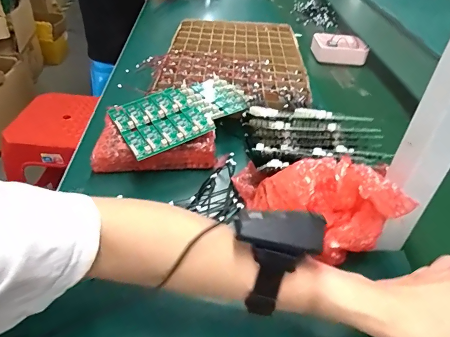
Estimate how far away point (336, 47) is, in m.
0.906
